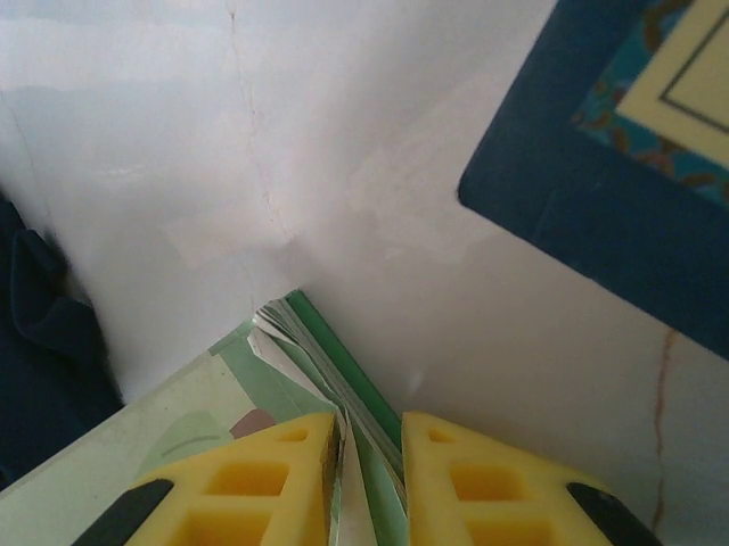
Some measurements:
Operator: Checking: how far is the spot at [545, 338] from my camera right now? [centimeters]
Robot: About 7.3 centimeters.
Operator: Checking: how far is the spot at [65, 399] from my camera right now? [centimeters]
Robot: About 22.3 centimeters.
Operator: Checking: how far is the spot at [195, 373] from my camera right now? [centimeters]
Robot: About 10.5 centimeters.
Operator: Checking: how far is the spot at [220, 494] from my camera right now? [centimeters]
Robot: About 6.5 centimeters.
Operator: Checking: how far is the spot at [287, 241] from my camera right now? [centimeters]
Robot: About 10.6 centimeters.
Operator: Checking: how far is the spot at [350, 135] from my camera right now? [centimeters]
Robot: About 8.3 centimeters.
